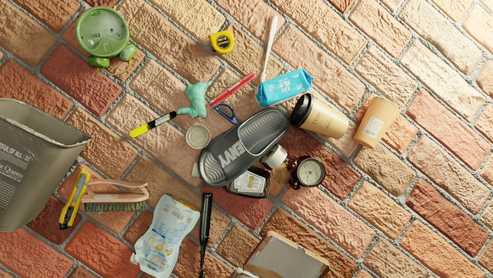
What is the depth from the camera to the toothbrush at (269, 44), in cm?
90.7
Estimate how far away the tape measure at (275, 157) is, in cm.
88.3
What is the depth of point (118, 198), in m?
0.795
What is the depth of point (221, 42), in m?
0.869
